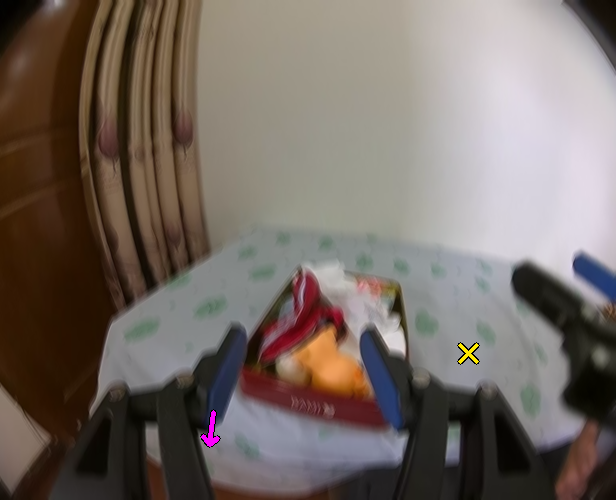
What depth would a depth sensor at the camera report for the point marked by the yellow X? ~11 inches
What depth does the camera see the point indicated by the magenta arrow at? ~8 inches
